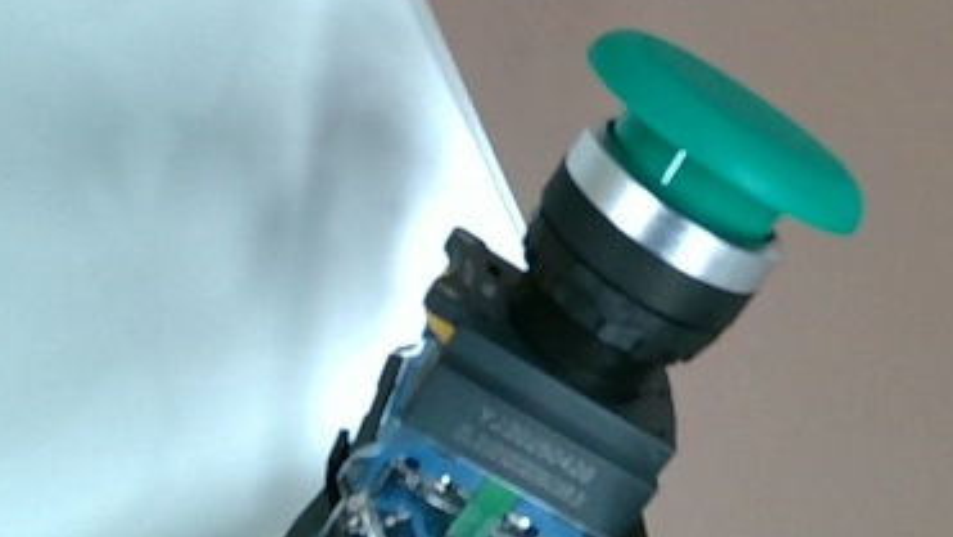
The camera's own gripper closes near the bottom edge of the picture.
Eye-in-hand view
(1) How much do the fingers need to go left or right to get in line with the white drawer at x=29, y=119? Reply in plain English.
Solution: The TCP must translate sideways to align with the white drawer at x=29, y=119, by 14.7 centimetres left.
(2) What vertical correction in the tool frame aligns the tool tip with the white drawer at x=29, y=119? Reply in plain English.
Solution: In the end effector frame, the vertical misalignment between the approach axis and the white drawer at x=29, y=119 is 6.0 centimetres up.
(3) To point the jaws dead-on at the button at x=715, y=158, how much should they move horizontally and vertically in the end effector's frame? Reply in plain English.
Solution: The horizontal and vertical correction to target the button at x=715, y=158 is 2.9 centimetres right and 6.7 centimetres up.
